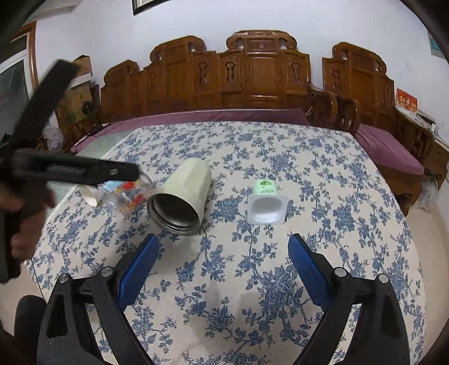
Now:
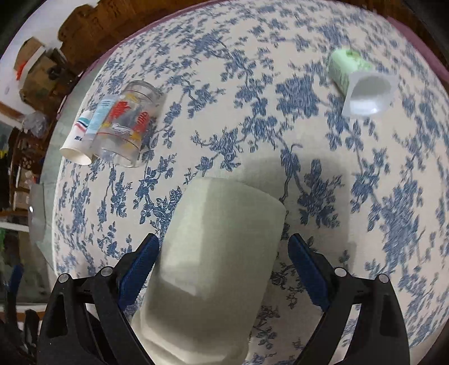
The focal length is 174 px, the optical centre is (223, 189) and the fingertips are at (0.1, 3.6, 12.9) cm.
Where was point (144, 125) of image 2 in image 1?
[139, 201]
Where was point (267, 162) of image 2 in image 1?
[192, 241]
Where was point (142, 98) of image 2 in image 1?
[142, 185]
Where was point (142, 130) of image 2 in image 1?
[136, 204]
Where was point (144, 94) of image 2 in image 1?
[144, 182]
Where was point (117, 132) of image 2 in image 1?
[123, 198]
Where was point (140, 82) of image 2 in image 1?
[145, 174]
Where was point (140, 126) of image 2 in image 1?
[136, 201]
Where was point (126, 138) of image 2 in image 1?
[127, 204]
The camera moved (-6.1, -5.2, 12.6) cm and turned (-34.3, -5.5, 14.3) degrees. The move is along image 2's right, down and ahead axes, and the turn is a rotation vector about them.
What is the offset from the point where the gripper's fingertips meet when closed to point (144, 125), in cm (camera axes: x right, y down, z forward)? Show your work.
Same point in image 1: (139, 201)
Lens distortion: too large to triangulate
Depth by eye ≈ 18.6 cm
Right of the camera ≈ -9.7 cm
Down from the camera ≈ -7.9 cm
From the fingertips = (right, down, depth) − fingertips = (-9.7, -7.9, 18.6) − (0.1, 3.6, 12.9) = (-9.8, -11.5, 5.7) cm
Between the fingers? no
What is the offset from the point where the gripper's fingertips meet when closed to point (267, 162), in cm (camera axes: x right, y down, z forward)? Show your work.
Same point in image 1: (192, 241)
Lens distortion: small
With the camera's turn undone = (192, 241) rotated by (34.3, 5.5, -14.3) degrees = (210, 139)
Shift in x = 210 − 267 = -57 px
Pixels from centre = 210 − 223 = -13 px
Depth = (focal length × move right − pixels from centre × move ahead) / shift = (174 × (-6.1) − (-13) × 12.6) / (-57) = (-1061.4 − (-163.8)) / (-57) = -897.6 / (-57) = 15.7 cm
Right of the camera = (x − centre x) × depth / focal length = (267 − 223) × 15.7 / 174 = 4.0 cm
Down from the camera = (y − centre y) × depth / focal length = (162 − 189) × 15.7 / 174 = -2.4 cm
From the fingertips = (right, down, depth) − fingertips = (4.0, -2.4, 15.7) − (0.1, 3.6, 12.9) = (3.9, -6.0, 2.8) cm
Between the fingers? no
